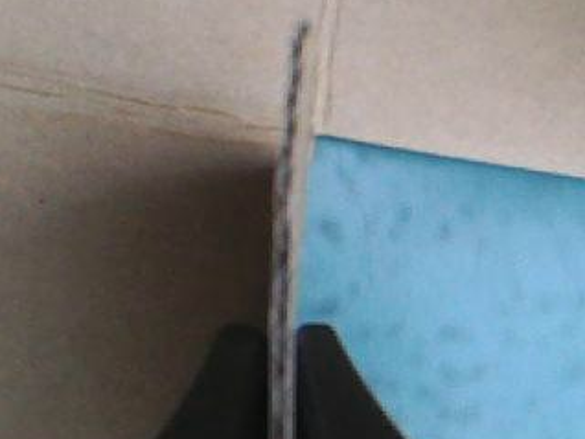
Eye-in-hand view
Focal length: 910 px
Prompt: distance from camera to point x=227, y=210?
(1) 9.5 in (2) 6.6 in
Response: 2

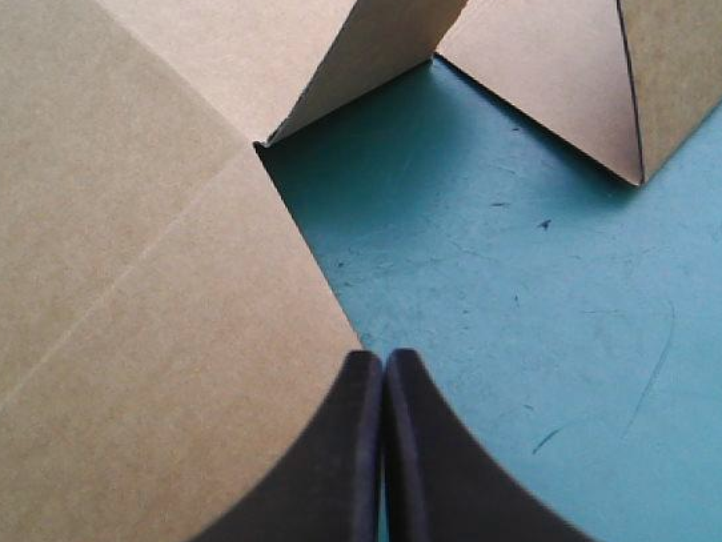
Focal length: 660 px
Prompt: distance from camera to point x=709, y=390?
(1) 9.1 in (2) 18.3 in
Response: 1

